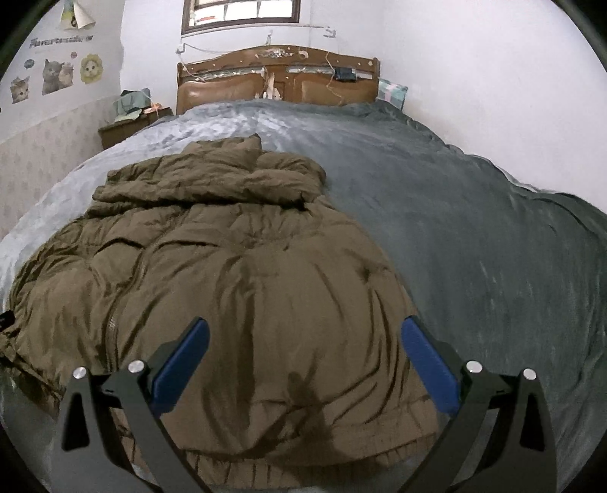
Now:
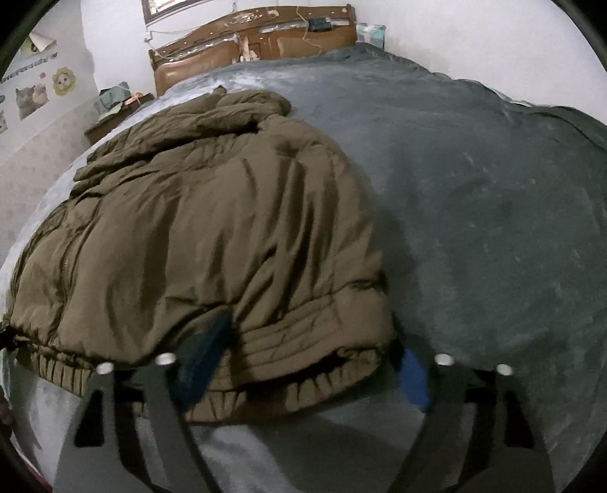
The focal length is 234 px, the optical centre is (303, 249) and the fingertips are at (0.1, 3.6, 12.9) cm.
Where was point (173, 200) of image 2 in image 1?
[249, 296]
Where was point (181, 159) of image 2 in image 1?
[229, 226]
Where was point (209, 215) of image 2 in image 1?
[297, 328]
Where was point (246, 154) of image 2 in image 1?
[314, 258]
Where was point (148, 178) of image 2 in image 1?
[211, 256]
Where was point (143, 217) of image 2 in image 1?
[228, 317]
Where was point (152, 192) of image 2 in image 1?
[225, 282]
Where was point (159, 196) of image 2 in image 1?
[236, 291]
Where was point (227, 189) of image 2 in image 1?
[312, 306]
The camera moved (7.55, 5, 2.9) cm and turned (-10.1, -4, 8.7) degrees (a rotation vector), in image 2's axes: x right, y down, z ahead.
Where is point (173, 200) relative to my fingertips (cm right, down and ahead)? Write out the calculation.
In image 1: (249, 296)
Lens distortion: too large to triangulate
Estimated depth ≈ 15.4 cm
Right of the camera ≈ -9.9 cm
Down from the camera ≈ -3.7 cm
From the fingertips = (right, down, depth) − fingertips = (-9.9, -3.7, 15.4) − (0.1, 3.6, 12.9) = (-10.0, -7.3, 2.5) cm
Between the fingers? no
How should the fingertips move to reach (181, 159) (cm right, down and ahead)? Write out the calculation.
In image 1: (229, 226)
Lens distortion: too large to triangulate
Estimated depth ≈ 26.1 cm
Right of the camera ≈ -16.2 cm
Down from the camera ≈ -11.9 cm
From the fingertips = (right, down, depth) − fingertips = (-16.2, -11.9, 26.1) − (0.1, 3.6, 12.9) = (-16.3, -15.5, 13.2) cm
Between the fingers? no
